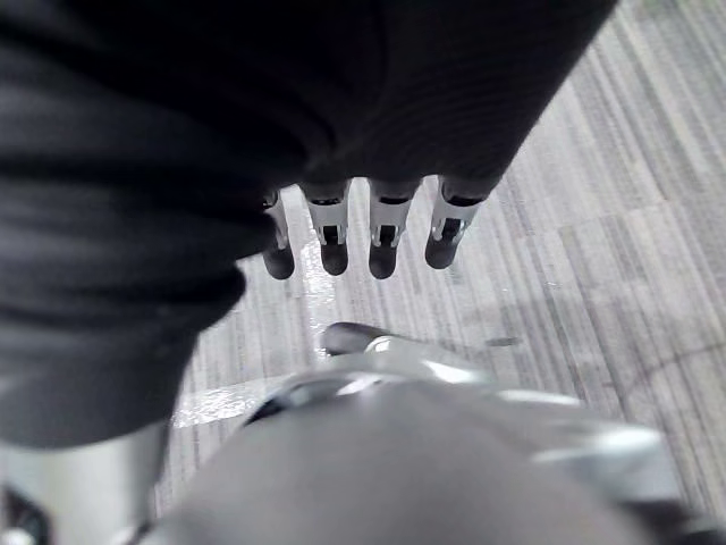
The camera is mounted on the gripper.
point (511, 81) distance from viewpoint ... 6.7 centimetres.
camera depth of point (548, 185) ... 58.6 centimetres.
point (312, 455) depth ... 16.8 centimetres.
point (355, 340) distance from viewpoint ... 55.6 centimetres.
